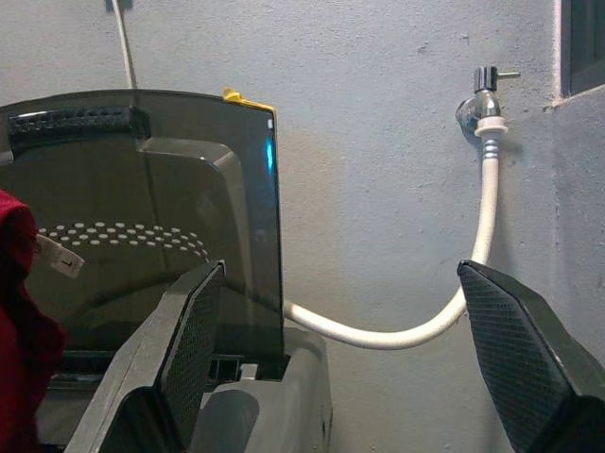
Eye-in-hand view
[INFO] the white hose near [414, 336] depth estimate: 40 cm
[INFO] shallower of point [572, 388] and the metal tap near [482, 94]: Point [572, 388]
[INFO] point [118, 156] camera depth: 40 cm
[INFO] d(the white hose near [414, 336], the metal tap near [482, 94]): 32 cm
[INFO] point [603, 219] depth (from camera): 43 cm
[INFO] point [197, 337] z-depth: 9 cm
